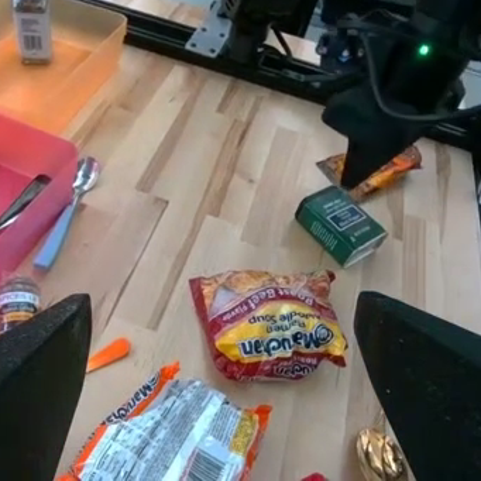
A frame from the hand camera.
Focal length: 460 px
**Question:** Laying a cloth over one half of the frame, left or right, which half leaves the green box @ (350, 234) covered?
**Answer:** Right.

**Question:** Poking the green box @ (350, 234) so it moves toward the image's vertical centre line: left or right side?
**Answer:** Right.

